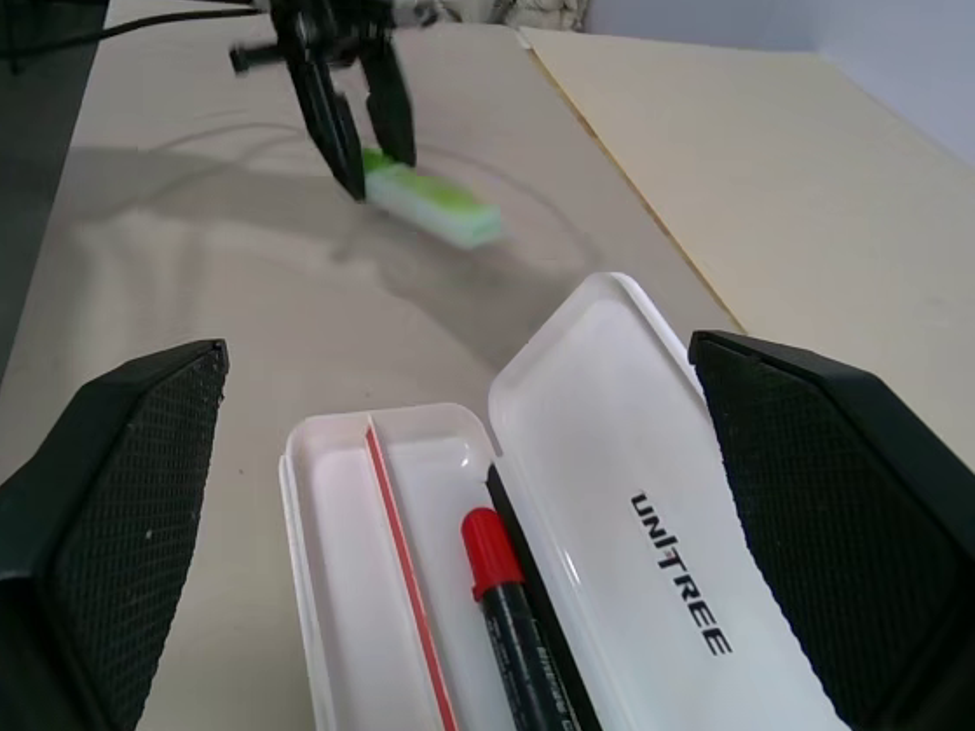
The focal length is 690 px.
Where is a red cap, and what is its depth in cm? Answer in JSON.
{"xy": [492, 559], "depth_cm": 24.7}
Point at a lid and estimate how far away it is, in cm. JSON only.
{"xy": [682, 642], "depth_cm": 20.5}
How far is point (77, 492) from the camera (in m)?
0.061
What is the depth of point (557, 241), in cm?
43.4
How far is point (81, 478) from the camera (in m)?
0.062
